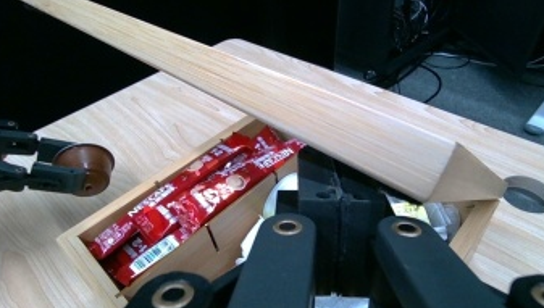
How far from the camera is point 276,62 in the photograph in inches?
23.24

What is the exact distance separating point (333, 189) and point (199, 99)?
0.47 m

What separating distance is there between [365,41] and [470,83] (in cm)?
55.1

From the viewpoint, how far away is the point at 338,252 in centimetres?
8.3

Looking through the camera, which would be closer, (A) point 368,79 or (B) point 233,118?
(B) point 233,118

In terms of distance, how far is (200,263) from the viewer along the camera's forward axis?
10.52 inches

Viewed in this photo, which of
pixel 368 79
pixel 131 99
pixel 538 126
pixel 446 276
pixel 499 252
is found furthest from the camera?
pixel 368 79

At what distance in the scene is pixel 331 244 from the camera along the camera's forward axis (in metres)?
0.08

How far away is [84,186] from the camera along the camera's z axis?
0.33m

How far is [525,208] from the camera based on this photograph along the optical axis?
336 mm

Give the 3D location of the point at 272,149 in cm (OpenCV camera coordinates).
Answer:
(0.1, -0.4, 31.6)

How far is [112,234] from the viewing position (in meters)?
0.27

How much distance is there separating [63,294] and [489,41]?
1789mm

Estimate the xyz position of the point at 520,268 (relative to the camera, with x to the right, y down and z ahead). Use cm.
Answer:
(20.5, 9.5, 27.1)

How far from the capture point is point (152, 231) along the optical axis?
0.25 meters

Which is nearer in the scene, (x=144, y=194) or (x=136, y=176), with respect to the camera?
(x=144, y=194)

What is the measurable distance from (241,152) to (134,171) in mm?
179

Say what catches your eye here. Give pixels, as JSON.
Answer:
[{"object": "tilted lid", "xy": [280, 104]}]
